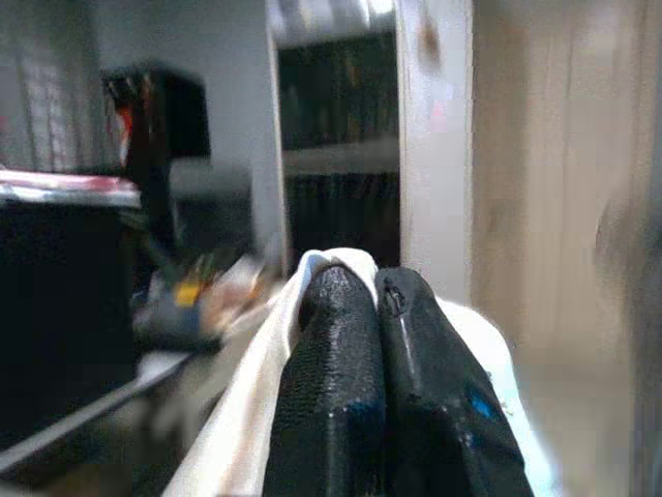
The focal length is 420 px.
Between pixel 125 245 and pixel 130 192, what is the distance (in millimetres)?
114

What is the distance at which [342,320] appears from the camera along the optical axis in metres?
0.07

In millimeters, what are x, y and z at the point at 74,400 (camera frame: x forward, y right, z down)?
(783, -482, 285)

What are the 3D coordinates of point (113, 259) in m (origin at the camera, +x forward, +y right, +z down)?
(0.851, -0.445, 0.023)

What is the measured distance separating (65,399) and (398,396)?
908 mm

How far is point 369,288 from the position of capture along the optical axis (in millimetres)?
82

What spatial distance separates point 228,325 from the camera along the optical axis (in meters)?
1.15

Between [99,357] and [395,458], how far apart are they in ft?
2.98

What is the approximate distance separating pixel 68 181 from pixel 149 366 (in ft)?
1.38

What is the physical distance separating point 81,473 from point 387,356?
3.404 feet

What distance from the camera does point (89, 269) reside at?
814 mm

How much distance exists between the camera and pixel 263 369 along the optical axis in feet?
0.30

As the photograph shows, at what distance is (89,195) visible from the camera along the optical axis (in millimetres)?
817

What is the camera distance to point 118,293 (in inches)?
33.61

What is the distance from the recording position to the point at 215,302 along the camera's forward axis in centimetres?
119.5

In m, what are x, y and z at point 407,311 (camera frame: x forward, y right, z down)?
(0.073, 0.013, 0.011)

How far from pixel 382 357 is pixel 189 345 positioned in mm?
960

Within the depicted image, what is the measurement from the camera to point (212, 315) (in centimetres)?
117.1
